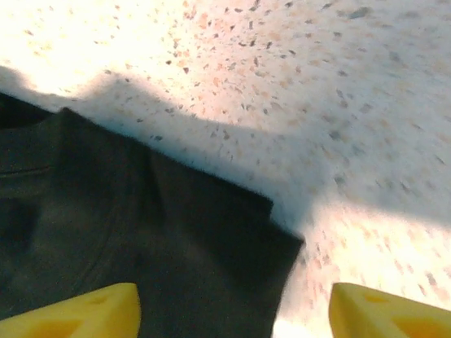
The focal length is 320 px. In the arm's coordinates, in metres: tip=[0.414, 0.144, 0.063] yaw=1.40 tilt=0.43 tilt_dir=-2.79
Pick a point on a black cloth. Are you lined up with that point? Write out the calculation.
Black cloth: at (78, 209)
Spot straight below the gripper: (254, 257)
Error right in the image ≈ -0.072 m
Error up in the image ≈ 0.020 m
Image right, in the arm's axes = (cos(yaw), sin(yaw)) = (cos(1.40), sin(1.40)) = (0.170, 0.985)
Image up, in the arm's axes = (-sin(yaw), cos(yaw)) = (-0.985, 0.170)
Move = error right · image right + error up · image up = -0.072 · (0.170, 0.985) + 0.020 · (-0.985, 0.170) = (-0.032, -0.068) m
Goal = tip + move = (0.414, 0.144) + (-0.032, -0.068) = (0.382, 0.076) m
Distance to move = √((-0.032)² + (-0.068)²) = 0.075 m
Lined up (within 0.02 m)? 0.075 ≥ 0.02, so no
